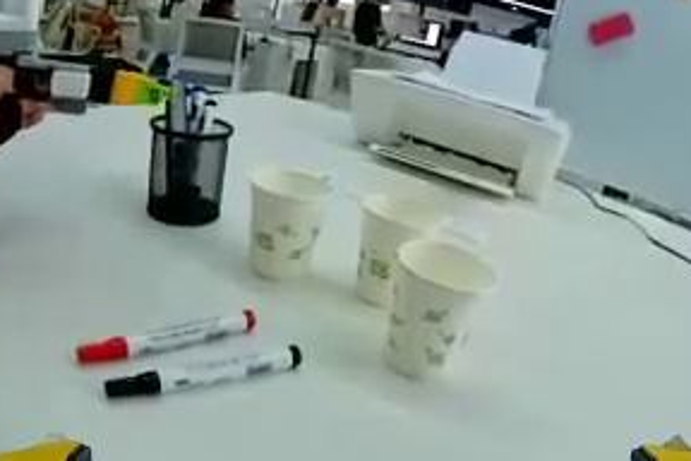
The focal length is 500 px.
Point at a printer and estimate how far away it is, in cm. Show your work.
Location: (423, 123)
Endpoints: (351, 99), (560, 164)
Size in pixels = √((560 − 351)² + (164 − 99)²) = 219 px
Actual size ≈ 42.1 cm
Depth = focal length × actual size / size in pixels = 500 × 42.1 / 219 = 96.1 cm
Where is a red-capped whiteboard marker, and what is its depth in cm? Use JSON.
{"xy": [169, 339], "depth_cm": 31.9}
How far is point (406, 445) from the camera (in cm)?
28.7
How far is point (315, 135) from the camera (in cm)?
102.5
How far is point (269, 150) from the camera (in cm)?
84.1
